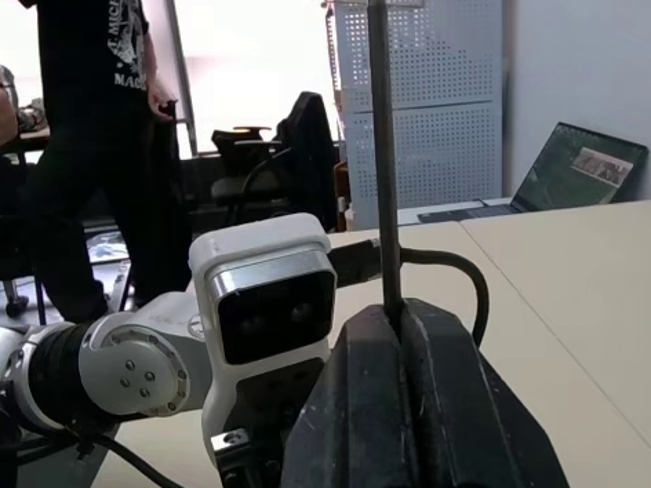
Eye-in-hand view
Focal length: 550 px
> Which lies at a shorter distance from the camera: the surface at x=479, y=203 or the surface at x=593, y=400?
The surface at x=593, y=400.
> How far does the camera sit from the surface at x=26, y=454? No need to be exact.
Roughly 287mm.
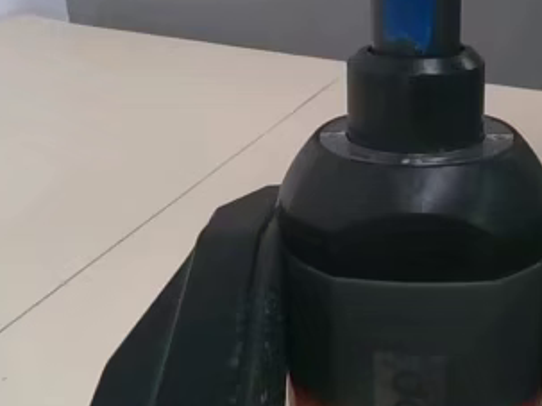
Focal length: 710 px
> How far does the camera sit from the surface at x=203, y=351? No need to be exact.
Roughly 67mm.
